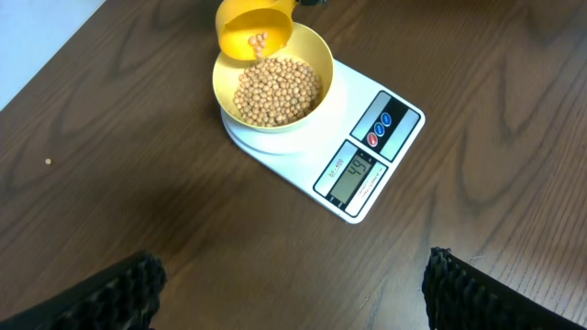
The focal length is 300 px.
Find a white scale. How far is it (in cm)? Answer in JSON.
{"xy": [337, 157], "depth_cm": 31.9}
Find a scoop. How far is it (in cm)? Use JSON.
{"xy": [248, 17], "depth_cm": 24.6}
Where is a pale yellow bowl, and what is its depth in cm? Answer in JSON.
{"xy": [306, 47], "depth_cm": 31.2}
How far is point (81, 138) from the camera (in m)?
0.377
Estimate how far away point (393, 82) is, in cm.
36.4
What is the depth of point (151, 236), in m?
0.330
